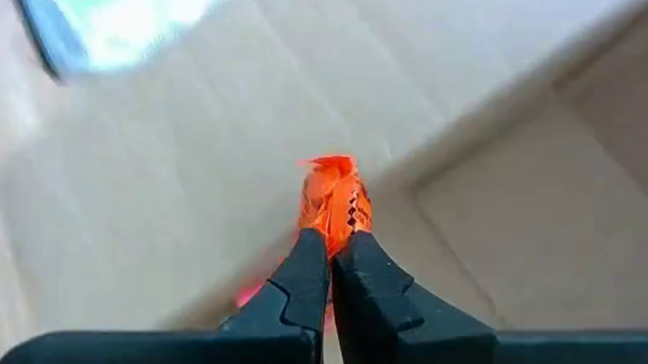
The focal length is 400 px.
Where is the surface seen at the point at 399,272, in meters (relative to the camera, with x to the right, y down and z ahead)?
(0.014, 0.018, 0.079)

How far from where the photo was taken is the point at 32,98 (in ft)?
1.145

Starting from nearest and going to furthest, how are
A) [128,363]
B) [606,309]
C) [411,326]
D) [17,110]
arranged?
1. [128,363]
2. [411,326]
3. [606,309]
4. [17,110]

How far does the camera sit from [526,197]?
0.908ft

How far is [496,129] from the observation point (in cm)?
28.3

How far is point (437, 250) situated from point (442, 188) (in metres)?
0.043

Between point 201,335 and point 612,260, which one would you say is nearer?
point 201,335

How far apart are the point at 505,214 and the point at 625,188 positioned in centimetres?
7.3

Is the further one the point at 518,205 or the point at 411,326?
the point at 518,205

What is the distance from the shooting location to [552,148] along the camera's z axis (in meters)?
0.278

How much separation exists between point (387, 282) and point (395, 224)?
8.54 inches

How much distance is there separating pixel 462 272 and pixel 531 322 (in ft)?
0.168

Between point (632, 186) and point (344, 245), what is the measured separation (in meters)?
0.259

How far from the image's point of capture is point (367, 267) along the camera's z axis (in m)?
0.081

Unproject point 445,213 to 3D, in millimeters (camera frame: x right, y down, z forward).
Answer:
(84, 22, 284)

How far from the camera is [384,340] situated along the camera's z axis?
0.062 meters

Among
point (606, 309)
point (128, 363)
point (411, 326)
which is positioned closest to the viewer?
point (128, 363)

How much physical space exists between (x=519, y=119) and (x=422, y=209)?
90mm

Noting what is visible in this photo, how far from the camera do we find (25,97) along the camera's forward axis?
0.350 meters

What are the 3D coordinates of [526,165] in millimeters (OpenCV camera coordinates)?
(136, -11, 279)

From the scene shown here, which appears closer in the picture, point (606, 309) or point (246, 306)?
point (246, 306)

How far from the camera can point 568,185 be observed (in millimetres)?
273

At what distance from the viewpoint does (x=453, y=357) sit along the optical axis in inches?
1.63
